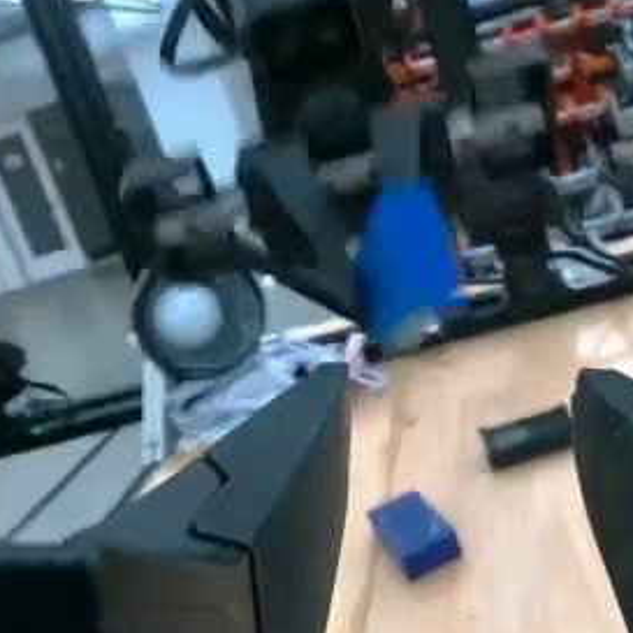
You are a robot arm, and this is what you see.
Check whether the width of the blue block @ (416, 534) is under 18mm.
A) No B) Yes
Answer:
A) No
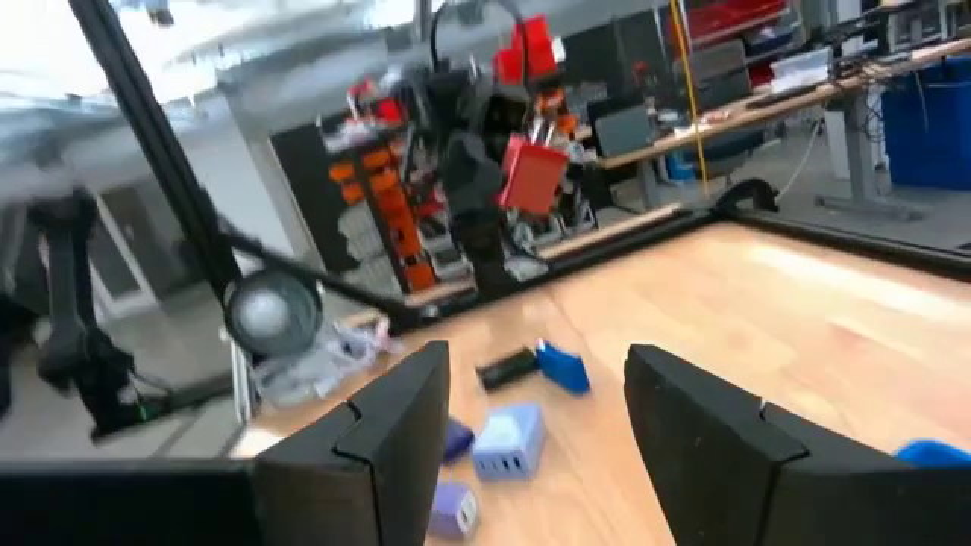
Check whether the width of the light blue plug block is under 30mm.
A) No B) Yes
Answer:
A) No
